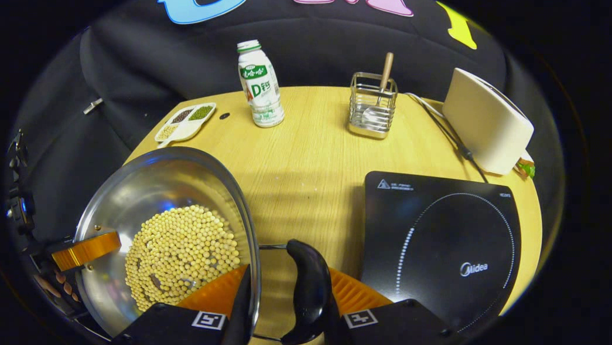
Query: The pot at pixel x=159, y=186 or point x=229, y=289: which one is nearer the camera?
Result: point x=229, y=289
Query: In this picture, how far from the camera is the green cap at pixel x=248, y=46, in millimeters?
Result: 241
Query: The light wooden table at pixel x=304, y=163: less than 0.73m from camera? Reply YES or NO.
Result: YES
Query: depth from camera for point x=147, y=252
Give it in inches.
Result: 5.8
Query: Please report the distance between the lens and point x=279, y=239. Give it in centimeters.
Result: 21.4
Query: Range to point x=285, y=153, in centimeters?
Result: 32.1
